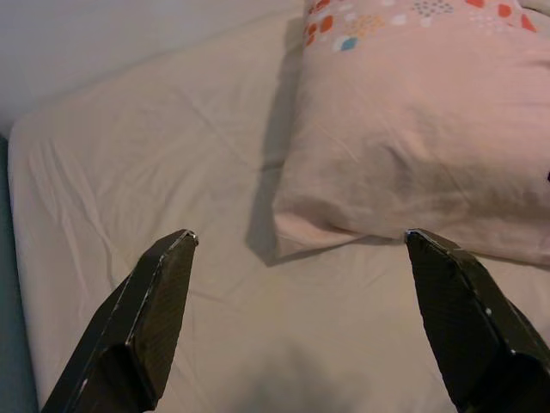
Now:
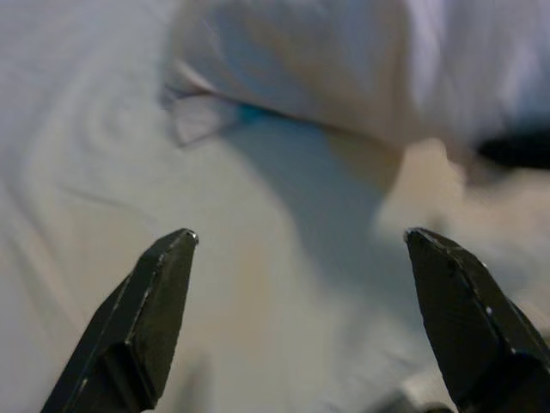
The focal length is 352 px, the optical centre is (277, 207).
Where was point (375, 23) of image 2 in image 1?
[386, 184]
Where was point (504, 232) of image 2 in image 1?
hidden
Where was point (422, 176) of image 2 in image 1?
hidden
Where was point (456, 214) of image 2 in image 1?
hidden
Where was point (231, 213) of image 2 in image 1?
[291, 309]
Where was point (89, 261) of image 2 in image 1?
[198, 343]
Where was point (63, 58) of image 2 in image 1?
[165, 183]
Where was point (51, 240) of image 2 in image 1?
hidden
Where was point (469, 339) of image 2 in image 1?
on the gripper
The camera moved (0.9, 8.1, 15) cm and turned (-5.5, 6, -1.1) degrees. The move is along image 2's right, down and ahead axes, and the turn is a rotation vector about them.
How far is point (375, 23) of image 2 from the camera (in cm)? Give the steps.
Match in image 1: (386, 184)
Lens distortion: small
Without the rotation = (386, 184) rotated by (5.5, -6, 1.1) degrees = (348, 153)
Shift in y = 153 - 23 = 130 px
Pixels from centre = 153 - 207 = -54 px
Depth = (focal length * move down - pixels from centre * move ahead) / shift = (352 * 8.1 - (-54) * 15) / 130 = (2851.2 - (-810)) / 130 = 3661.2 / 130 = 28.2 cm
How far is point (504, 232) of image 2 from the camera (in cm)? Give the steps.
Match in image 1: hidden, so can't triangulate
Estimated depth: about 29.5 cm
